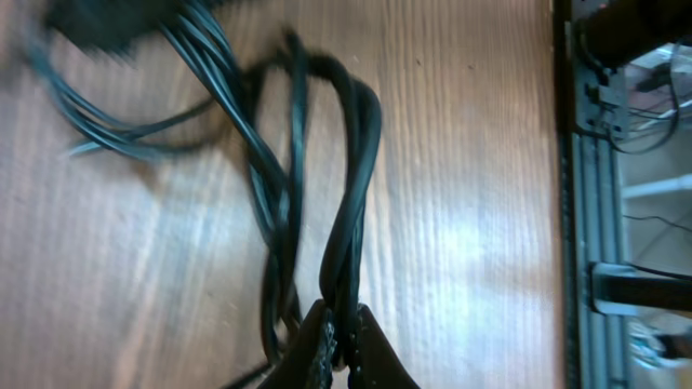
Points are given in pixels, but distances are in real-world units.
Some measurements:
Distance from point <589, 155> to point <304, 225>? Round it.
around 0.30 m
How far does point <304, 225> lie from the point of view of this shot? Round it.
around 0.28 m
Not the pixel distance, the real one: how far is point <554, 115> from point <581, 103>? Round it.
around 0.03 m
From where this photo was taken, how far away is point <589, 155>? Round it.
around 0.35 m
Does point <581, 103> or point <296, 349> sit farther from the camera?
point <581, 103>
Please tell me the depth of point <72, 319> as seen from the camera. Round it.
around 0.23 m
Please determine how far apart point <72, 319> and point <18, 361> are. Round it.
around 0.03 m
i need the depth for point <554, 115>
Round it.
around 0.38 m
